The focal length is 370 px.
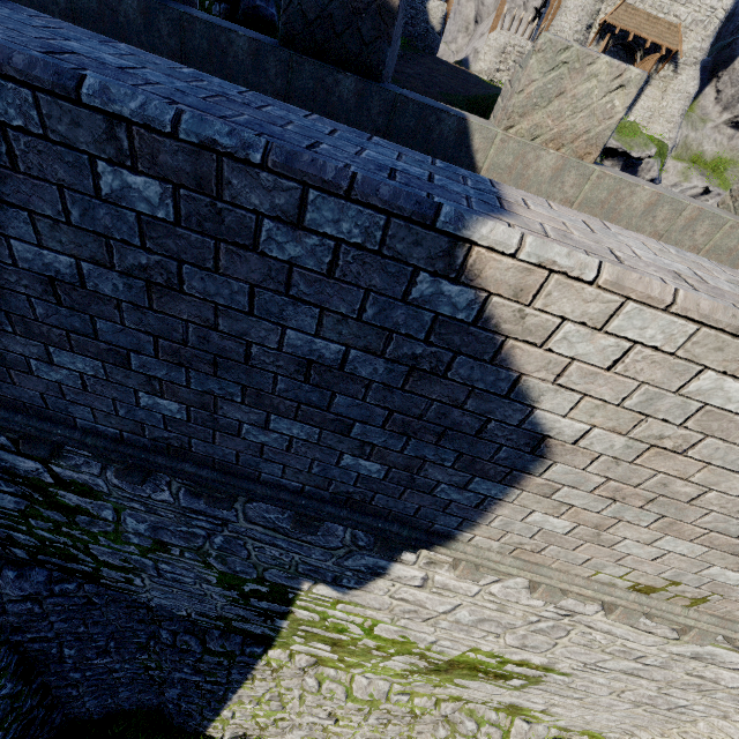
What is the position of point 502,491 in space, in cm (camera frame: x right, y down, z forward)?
(97, 88, 268)

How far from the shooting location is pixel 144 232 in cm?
180

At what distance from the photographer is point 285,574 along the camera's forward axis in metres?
5.60

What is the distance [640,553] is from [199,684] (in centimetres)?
1126

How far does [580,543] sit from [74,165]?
4.01m

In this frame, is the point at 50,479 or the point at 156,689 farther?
the point at 156,689

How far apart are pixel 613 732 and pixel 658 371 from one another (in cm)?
1195

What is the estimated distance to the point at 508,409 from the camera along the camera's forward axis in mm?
2176

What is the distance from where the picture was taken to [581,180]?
4.81 m

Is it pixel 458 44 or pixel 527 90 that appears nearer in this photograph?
pixel 527 90

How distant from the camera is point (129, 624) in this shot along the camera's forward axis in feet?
26.8

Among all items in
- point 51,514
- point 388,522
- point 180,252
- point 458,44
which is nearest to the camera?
point 180,252

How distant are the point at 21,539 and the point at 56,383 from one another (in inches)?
235

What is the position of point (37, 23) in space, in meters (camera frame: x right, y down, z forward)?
(-1.67, -1.74, 1.86)

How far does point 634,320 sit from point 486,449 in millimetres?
1135

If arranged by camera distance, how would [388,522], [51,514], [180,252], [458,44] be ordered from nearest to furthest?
[180,252] → [388,522] → [51,514] → [458,44]

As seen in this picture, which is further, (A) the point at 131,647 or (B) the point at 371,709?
(B) the point at 371,709

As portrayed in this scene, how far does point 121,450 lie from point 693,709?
1050cm

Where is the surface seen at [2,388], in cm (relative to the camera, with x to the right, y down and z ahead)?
(-277, 14, 279)

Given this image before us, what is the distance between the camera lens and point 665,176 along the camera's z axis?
31.4m

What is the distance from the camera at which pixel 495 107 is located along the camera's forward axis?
551 centimetres

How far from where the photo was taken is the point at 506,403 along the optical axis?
215 cm

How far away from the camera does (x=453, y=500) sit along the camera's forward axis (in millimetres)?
2850
